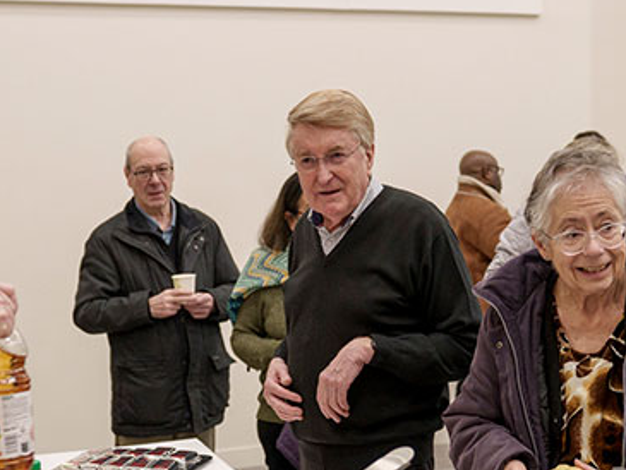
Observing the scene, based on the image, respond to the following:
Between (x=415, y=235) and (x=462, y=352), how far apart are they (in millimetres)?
291

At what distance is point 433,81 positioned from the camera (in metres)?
6.36

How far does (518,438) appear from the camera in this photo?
7.13 feet

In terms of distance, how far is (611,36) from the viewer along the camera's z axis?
22.5 ft

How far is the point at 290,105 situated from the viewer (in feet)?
19.7

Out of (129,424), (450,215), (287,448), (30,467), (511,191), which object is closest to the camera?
(30,467)

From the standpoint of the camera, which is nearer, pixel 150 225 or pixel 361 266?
pixel 361 266

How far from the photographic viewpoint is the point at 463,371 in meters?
2.56

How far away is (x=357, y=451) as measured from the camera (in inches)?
102

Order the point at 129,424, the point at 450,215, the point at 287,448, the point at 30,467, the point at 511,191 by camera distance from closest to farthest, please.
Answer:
1. the point at 30,467
2. the point at 287,448
3. the point at 129,424
4. the point at 450,215
5. the point at 511,191

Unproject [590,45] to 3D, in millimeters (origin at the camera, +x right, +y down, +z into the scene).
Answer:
(1669, -1130, 6797)

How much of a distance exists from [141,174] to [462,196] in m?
2.00

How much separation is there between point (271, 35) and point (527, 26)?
1.60 metres

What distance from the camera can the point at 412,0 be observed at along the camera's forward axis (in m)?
6.28

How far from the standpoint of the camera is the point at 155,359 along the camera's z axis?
4.00m

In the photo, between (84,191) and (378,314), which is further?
(84,191)

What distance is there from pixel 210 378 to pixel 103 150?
1.97 meters

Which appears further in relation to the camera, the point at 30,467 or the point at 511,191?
the point at 511,191

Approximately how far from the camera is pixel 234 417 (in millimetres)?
5904

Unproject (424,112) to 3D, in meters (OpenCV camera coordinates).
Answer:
(0.63, -0.68, 6.34)

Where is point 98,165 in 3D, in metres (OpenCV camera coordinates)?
(-1.09, -0.35, 5.68)

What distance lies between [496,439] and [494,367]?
172 mm

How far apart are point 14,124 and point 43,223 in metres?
0.50
